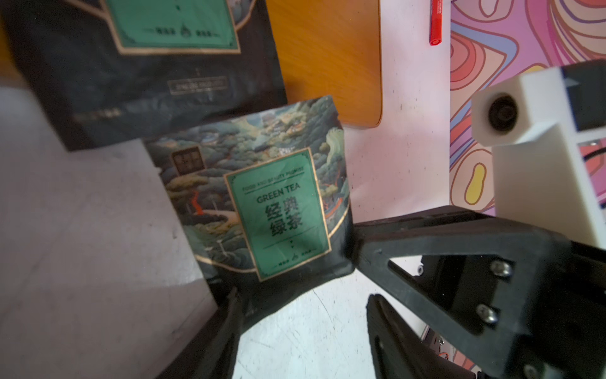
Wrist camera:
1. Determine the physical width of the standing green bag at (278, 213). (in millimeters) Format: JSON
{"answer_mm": 75}
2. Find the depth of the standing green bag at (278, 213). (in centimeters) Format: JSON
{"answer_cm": 9.4}
